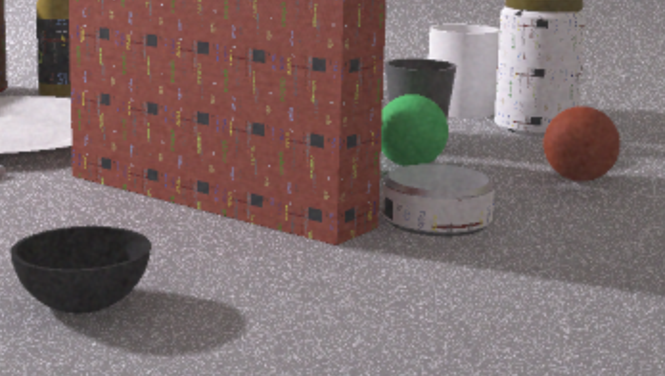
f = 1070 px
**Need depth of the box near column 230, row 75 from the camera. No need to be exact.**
Approximately 79 centimeters

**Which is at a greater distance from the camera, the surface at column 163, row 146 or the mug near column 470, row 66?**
The mug near column 470, row 66

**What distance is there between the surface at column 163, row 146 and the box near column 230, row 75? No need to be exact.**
Approximately 10 centimeters

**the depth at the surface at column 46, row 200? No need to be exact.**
Approximately 85 centimeters

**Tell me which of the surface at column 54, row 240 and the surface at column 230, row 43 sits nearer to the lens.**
The surface at column 54, row 240

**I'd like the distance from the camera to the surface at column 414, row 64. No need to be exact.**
Approximately 107 centimeters

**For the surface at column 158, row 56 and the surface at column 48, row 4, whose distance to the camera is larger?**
The surface at column 48, row 4

